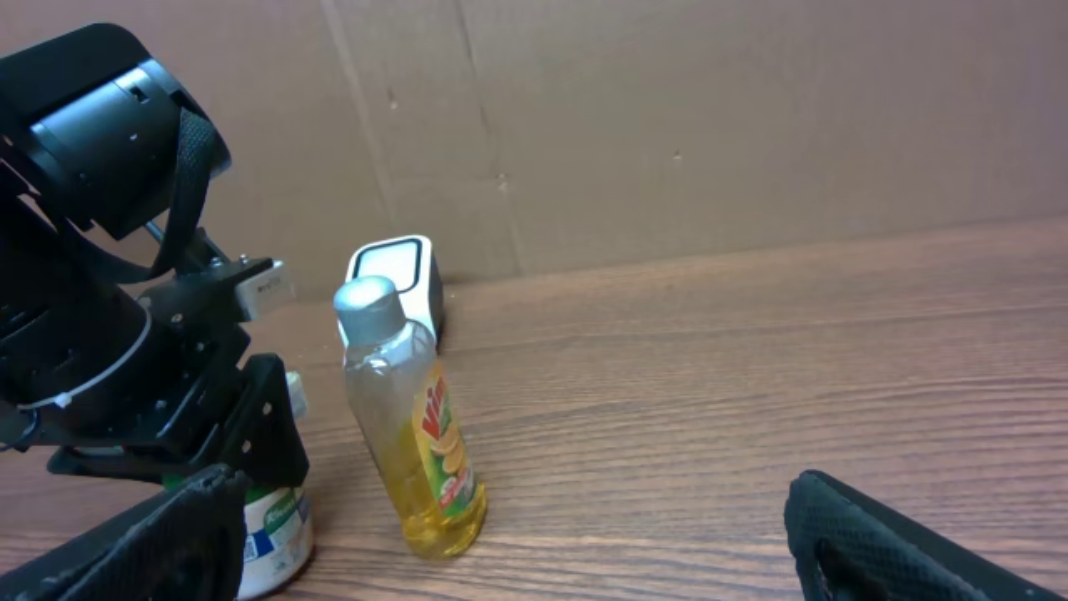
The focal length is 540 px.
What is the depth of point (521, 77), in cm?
55.3
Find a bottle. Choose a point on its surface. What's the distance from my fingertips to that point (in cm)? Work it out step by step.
Where the fingertips would meet: pixel (528, 497), depth: about 9.5 cm
Bottle: pixel (394, 381), depth: about 26.3 cm
Ahead = object depth - fingertip depth = 26.3 - 9.5 = 16.8 cm
Right of the fingertips: about -6.5 cm
Down from the fingertips: about 0.5 cm
Straight-line distance = sqrt(ahead^2 + right^2 + down^2) = sqrt(16.8^2 + (-6.5)^2 + 0.5^2) = 18.0 cm
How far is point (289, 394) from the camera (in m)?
0.29
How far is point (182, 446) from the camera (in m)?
0.23
